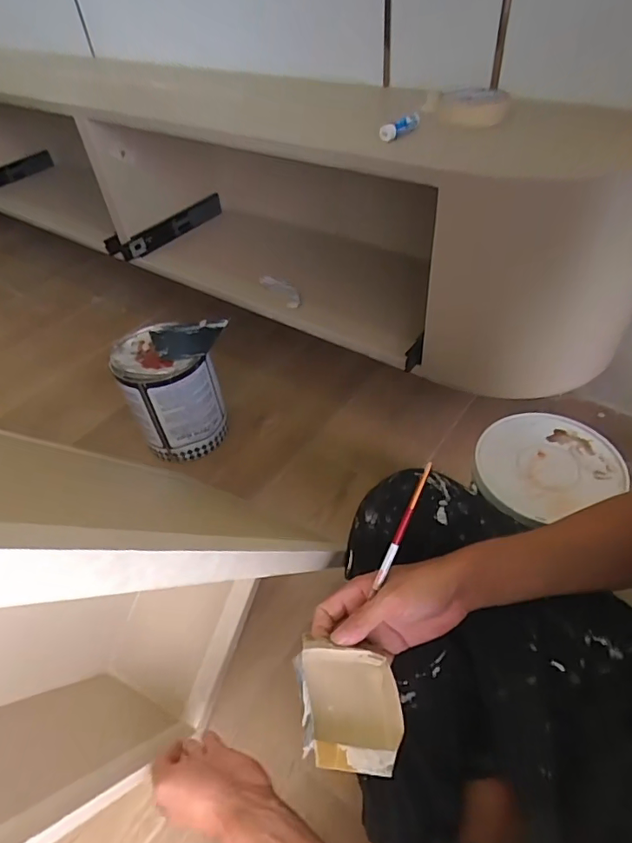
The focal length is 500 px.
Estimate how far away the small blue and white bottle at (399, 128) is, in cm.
63.9
